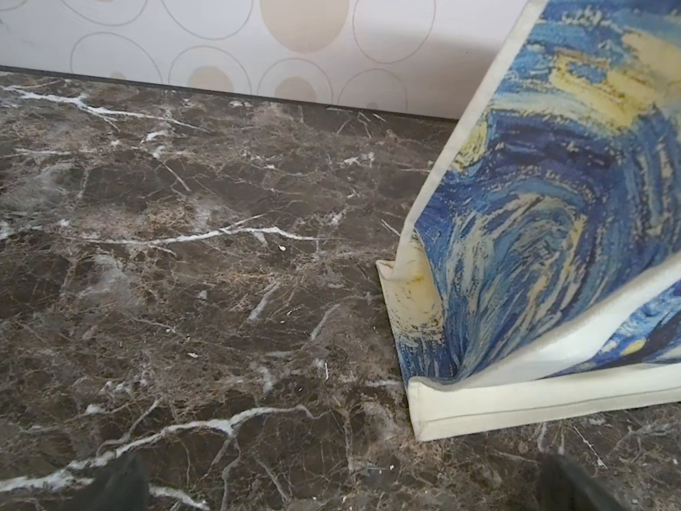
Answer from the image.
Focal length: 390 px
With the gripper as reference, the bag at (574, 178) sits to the right.
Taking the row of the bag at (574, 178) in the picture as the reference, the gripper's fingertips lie below it.
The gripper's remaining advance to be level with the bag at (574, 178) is 12 centimeters.
